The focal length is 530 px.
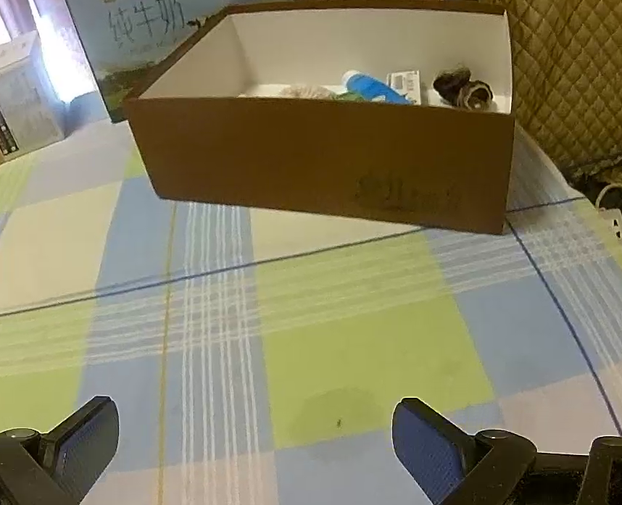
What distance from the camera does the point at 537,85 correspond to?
2.645 feet

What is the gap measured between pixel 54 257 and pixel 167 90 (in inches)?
8.06

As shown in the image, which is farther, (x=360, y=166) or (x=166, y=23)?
(x=166, y=23)

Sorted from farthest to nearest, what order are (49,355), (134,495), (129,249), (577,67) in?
1. (577,67)
2. (129,249)
3. (49,355)
4. (134,495)

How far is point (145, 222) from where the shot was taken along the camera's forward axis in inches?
20.37

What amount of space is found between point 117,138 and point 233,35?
19.8 cm

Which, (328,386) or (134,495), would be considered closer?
(134,495)

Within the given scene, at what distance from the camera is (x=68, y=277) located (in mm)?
477

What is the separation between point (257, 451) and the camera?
33.0 centimetres

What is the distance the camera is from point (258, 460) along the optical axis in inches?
12.76

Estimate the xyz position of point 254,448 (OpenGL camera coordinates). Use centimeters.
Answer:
(-3.4, -12.5, -33.1)

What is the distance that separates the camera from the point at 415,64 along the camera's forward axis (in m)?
0.61

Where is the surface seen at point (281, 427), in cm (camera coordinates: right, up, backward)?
(-1.8, -11.3, -34.1)

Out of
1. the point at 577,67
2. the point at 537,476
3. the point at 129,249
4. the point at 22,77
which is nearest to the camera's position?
the point at 537,476

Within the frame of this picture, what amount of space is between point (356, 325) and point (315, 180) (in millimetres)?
135

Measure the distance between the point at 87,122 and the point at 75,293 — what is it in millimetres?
346

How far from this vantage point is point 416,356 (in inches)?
14.49

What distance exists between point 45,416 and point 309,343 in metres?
0.21

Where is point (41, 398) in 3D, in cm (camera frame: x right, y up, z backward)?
(-20.9, -11.4, -37.7)

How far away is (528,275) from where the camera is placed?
0.41 metres

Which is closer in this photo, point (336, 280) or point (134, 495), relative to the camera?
point (134, 495)

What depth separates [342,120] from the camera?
0.41 meters

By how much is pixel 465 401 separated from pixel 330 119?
229 millimetres
